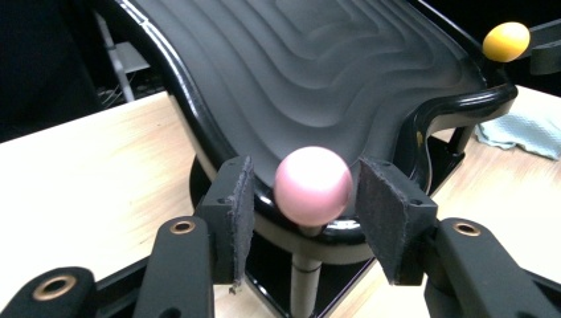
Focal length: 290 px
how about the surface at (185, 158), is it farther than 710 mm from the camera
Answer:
no
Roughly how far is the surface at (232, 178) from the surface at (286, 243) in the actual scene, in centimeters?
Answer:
~4.6 cm
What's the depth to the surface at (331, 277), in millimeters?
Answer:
~213 mm
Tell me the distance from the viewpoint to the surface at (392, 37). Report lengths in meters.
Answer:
~0.250 m
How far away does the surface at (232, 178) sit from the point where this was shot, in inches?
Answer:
~3.4 in
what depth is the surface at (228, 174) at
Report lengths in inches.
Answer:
~3.5 in
